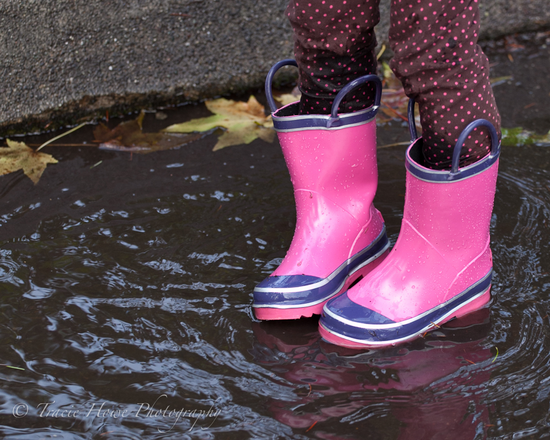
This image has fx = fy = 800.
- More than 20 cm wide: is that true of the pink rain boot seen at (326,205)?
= No
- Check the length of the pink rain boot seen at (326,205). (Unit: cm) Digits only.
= 20.8
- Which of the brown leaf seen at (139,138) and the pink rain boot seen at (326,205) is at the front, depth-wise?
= pink rain boot
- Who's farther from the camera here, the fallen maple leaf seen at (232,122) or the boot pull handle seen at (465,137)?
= fallen maple leaf
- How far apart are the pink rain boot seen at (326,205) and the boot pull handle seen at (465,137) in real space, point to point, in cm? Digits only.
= 15.2
